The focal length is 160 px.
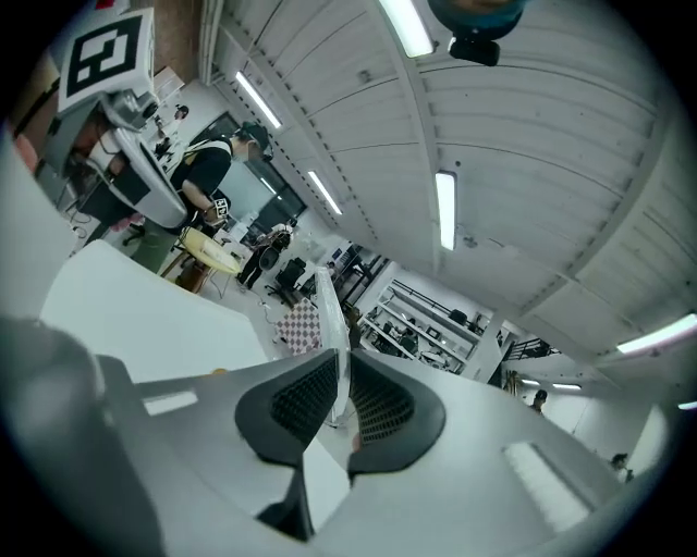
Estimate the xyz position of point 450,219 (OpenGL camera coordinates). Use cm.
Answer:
(122.1, 63.5, -169.3)

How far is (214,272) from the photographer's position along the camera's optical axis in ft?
7.817

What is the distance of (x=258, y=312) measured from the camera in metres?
2.560

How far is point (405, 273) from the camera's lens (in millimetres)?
7139

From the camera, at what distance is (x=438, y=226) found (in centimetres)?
220.5

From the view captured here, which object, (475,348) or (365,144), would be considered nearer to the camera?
(365,144)

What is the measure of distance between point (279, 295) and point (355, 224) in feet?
9.631

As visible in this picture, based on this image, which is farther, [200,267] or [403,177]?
[403,177]

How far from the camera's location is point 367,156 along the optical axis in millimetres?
2229

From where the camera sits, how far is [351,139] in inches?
83.65

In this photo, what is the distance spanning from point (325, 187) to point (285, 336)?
3.012 metres

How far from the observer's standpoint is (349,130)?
1.970m

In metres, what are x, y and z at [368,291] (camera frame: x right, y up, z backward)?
(1.054, -0.835, -7.648)

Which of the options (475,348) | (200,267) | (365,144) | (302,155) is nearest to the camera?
(200,267)

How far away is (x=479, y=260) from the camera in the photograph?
2.334m

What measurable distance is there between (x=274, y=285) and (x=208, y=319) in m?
4.465

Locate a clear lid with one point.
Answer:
[329,327]

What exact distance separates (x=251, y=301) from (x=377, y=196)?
3.053 m
